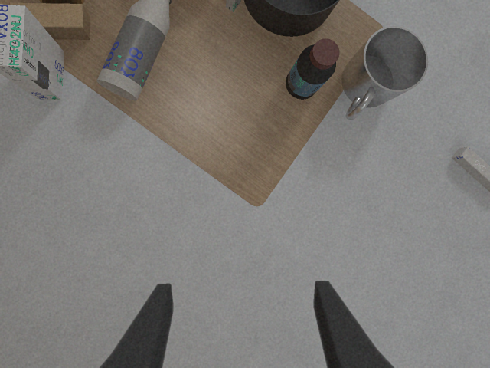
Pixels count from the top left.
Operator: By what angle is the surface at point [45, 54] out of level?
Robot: approximately 90°
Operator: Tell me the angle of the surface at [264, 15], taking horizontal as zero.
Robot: approximately 89°
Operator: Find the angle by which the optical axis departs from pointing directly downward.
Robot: approximately 7°
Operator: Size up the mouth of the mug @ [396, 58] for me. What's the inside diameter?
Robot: approximately 3 inches
